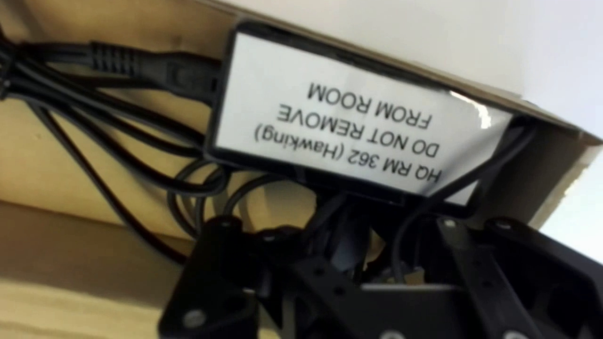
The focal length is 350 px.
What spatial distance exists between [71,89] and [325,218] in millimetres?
121

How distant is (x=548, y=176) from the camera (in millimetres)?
142

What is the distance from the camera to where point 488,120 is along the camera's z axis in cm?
12.6

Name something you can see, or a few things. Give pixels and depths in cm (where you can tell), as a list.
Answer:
- cord plug (184,75)
- power adapter (363,122): 12.2 cm

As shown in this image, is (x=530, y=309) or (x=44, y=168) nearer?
(x=530, y=309)

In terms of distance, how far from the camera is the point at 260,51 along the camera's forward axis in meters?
0.110

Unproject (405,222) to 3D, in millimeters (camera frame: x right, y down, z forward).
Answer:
(37, 19, 128)

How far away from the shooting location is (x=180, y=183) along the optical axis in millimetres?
166

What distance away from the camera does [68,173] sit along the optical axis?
0.183 metres

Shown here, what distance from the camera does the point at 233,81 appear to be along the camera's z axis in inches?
4.46

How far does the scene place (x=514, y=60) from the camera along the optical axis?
0.520 ft

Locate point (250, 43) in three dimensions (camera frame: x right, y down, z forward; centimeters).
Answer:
(-1.7, -4.0, 10.9)

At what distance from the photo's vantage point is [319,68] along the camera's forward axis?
114 mm

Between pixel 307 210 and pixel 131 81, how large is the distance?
0.344 feet

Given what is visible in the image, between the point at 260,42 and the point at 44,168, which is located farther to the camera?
the point at 44,168

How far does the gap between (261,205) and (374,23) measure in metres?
0.103
